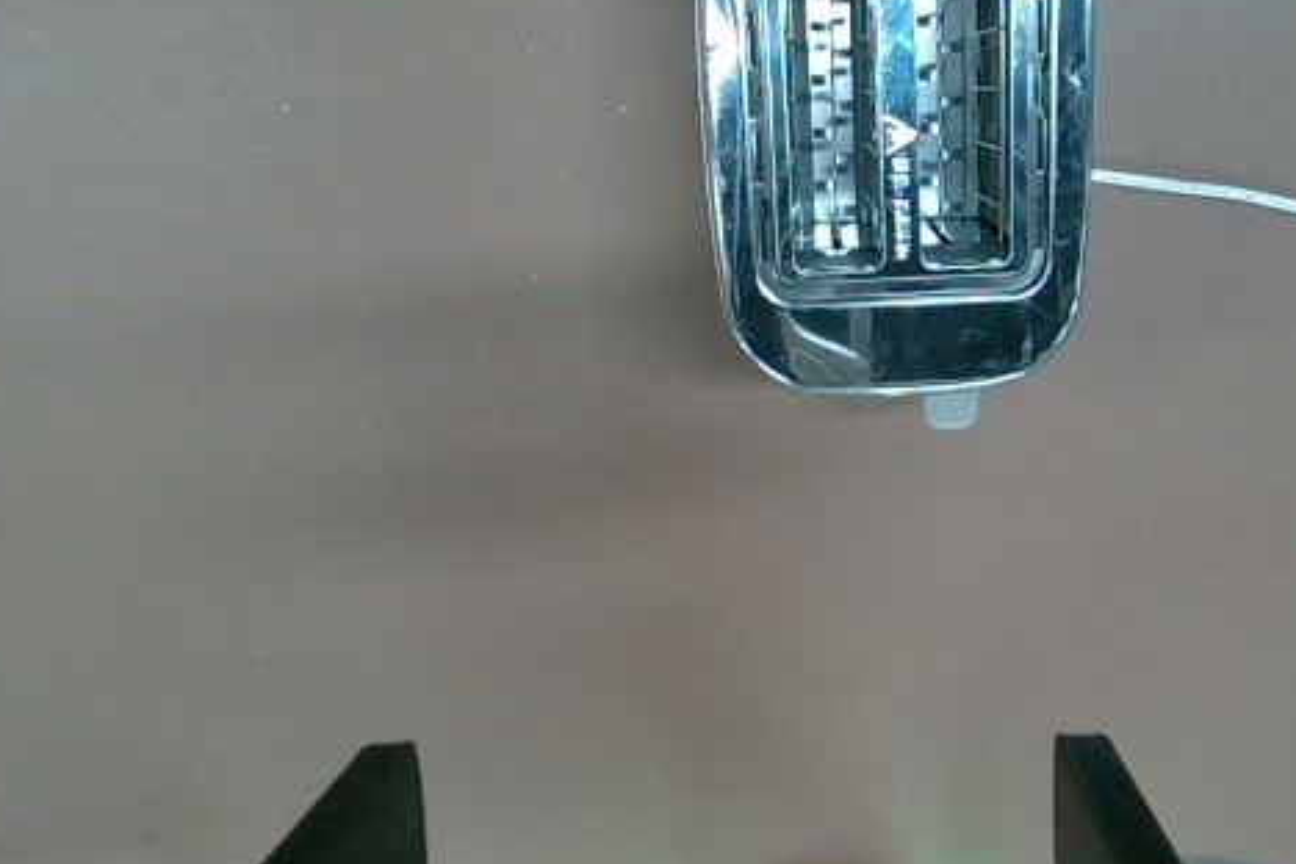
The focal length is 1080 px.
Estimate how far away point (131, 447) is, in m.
0.648
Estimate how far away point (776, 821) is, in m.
0.710
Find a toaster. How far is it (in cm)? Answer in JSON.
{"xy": [898, 59], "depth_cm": 41.2}
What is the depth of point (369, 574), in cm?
66.8
